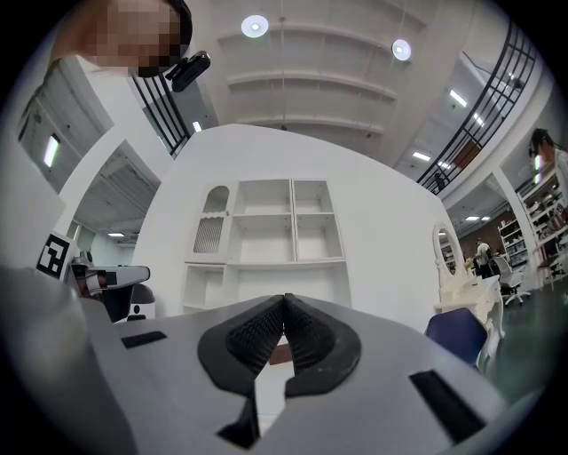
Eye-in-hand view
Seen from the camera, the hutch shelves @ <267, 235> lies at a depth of 102.8 cm.
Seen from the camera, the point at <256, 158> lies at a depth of 141.2 cm.
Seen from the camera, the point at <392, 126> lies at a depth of 351.4 cm.
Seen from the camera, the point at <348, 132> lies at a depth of 422.6 cm.
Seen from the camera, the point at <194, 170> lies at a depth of 136.7 cm.
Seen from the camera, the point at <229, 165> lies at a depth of 136.5 cm.
